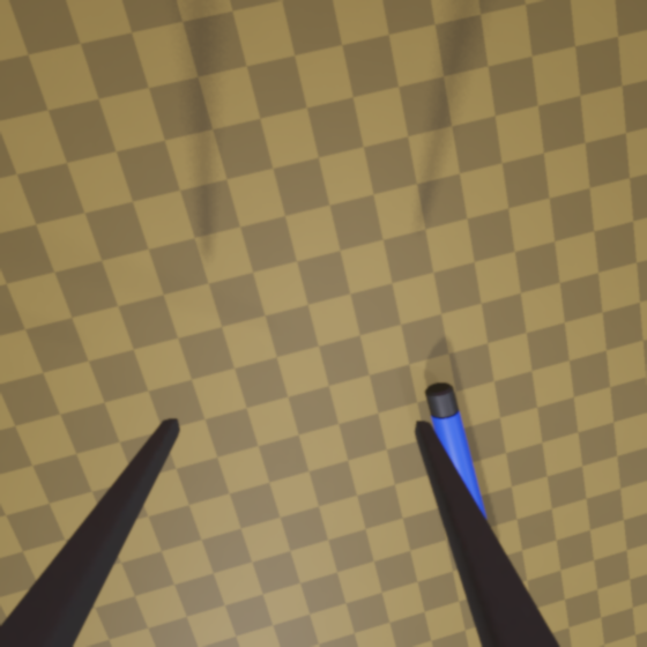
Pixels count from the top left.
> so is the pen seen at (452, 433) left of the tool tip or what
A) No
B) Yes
A)
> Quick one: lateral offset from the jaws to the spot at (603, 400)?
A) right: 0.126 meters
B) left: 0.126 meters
A)
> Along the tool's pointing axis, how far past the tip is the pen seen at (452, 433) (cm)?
2.0 centimeters.
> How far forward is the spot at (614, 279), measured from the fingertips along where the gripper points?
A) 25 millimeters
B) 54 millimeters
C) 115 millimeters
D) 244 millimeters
B)
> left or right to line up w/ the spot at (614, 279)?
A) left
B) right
B)
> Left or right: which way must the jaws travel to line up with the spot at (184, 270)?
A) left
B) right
A)
